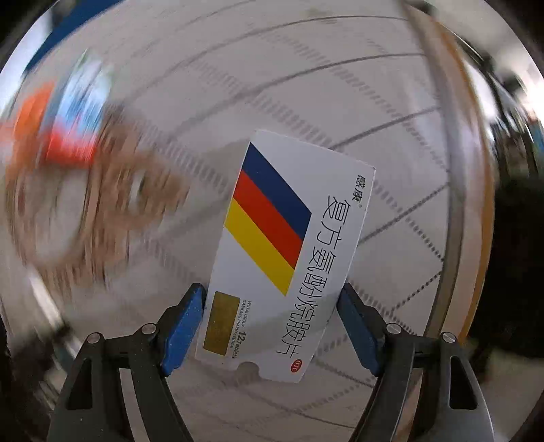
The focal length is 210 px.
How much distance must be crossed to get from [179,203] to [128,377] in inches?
6.17

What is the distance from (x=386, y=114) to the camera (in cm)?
10.4

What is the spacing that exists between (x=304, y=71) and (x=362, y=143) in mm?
59

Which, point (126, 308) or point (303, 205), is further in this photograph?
point (126, 308)

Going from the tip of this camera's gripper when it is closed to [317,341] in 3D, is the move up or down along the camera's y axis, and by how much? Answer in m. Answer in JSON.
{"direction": "down", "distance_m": 0.020}

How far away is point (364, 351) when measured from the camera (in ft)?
0.199

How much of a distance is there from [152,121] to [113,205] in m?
0.059

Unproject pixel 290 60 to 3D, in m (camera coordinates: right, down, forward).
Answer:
(0.013, -0.110, 0.101)

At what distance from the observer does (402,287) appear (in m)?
0.111

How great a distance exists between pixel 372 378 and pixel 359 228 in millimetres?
121

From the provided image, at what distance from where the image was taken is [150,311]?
11.1 cm

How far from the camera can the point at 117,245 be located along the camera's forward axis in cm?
10.8

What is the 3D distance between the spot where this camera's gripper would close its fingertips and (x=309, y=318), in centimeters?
4.0

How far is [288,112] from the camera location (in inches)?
4.09

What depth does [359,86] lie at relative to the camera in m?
0.103

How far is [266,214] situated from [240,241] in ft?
0.054

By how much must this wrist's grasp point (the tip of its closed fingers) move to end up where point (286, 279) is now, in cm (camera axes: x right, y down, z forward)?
(0.6, -1.5, -3.7)

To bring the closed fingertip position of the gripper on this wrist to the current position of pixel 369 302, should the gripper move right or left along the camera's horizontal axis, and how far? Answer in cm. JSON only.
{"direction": "right", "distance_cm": 5.8}

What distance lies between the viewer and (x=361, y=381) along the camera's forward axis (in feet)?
0.379

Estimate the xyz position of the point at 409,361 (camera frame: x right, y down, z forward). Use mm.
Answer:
(40, 38, 42)

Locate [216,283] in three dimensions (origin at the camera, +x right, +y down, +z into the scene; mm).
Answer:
(-25, 24, 93)

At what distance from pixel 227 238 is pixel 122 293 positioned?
0.090 meters

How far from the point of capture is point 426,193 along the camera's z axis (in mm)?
108
